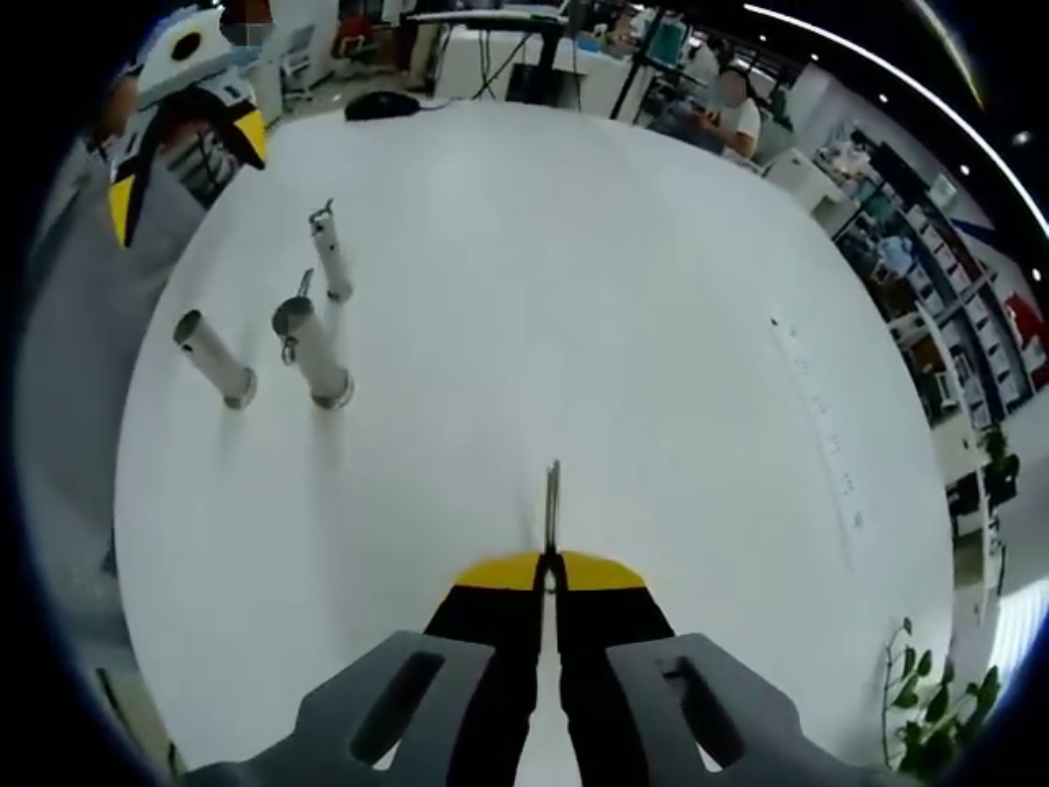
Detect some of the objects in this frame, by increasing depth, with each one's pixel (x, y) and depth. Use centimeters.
1. white metal cylinder: [330, 384], 14.4 cm
2. white metal cylinder: [335, 264], 16.1 cm

